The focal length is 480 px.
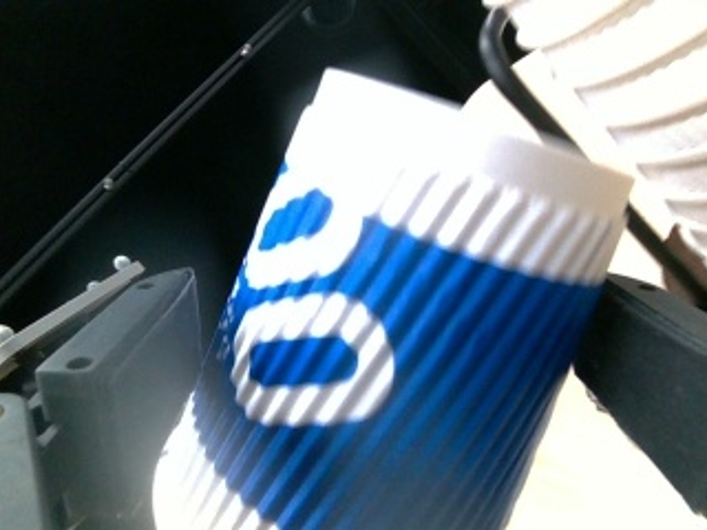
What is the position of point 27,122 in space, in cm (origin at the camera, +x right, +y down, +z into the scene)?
(-73.2, -32.0, 105.5)

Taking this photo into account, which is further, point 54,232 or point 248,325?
point 54,232

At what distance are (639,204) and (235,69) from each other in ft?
4.12

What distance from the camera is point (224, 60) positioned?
1.29 metres

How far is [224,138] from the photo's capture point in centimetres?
126.9

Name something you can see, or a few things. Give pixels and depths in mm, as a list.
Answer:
- blue-and-white ribbed paper cup [396, 332]: 60 mm

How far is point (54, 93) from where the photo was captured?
108.5 centimetres

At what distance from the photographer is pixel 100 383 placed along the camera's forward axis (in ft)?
0.20

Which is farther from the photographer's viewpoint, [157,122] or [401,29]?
[401,29]

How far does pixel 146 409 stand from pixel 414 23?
1.51 meters

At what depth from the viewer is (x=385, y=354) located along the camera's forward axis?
60 mm

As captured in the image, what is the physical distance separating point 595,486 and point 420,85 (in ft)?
5.09

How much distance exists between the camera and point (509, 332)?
0.06 metres

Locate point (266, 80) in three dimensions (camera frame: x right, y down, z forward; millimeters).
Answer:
(-245, -519, 1341)

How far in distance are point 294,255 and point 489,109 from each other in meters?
0.54

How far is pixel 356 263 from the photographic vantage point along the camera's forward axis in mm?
70

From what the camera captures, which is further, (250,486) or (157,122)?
(157,122)

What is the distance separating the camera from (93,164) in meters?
1.12
